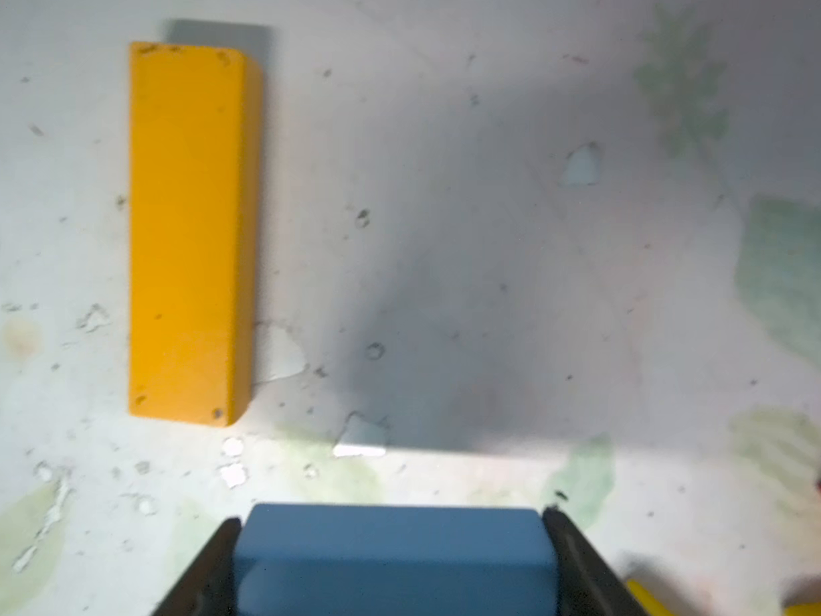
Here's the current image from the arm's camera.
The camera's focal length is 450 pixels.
### The amber block near <187, 227> — how much sideways and how much up or down to line up (meters)?
0.049 to the left / 0.046 up

### Tell me how far the end effector's fingertips are from the short blue block near <395, 582>. I need it in meters.
0.021

### Ignoring left-right and up-down, how far ahead of the fingers along the gripper's pointing direction is the amber block near <187, 227> (meters)?
0.043

